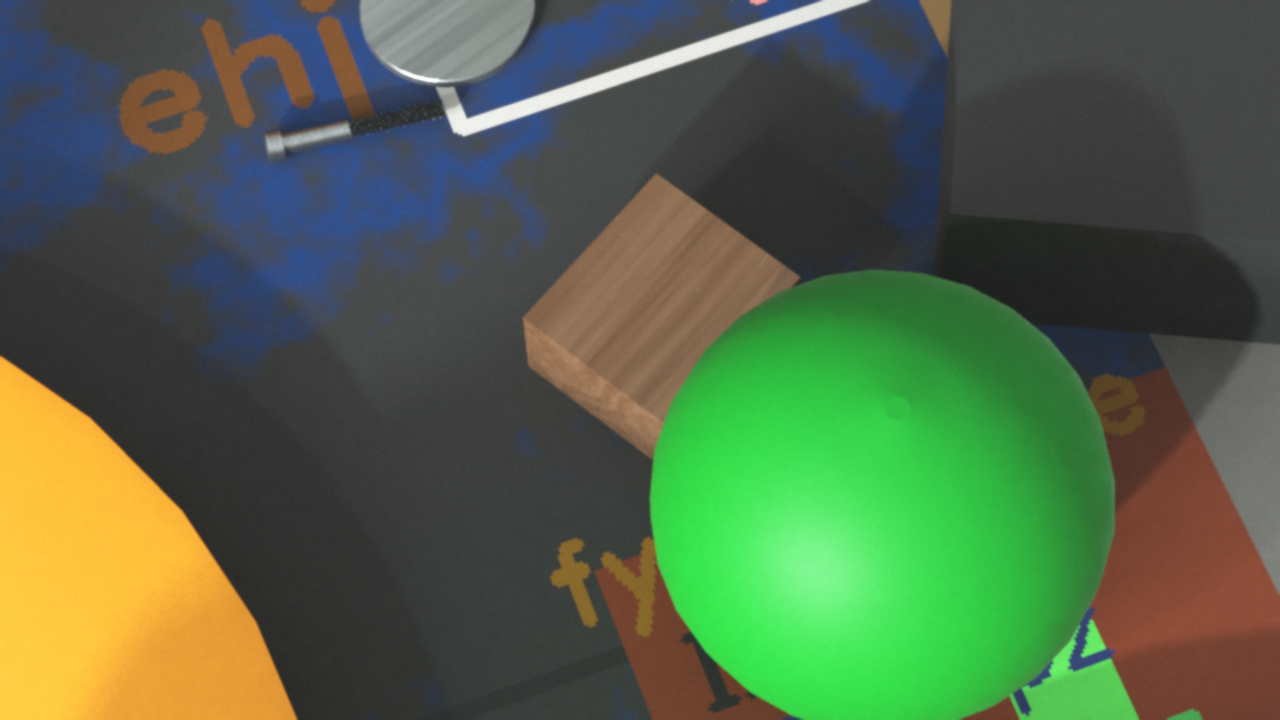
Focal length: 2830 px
How far does the ball at (882, 499) sit from pixel (1206, 9)?
Answer: Looks like 95 mm.
Give me the range from the camera to the ball at (882, 499).
Answer: 319 mm.
depth from camera for pixel (1125, 330)
Answer: It's about 387 mm away.
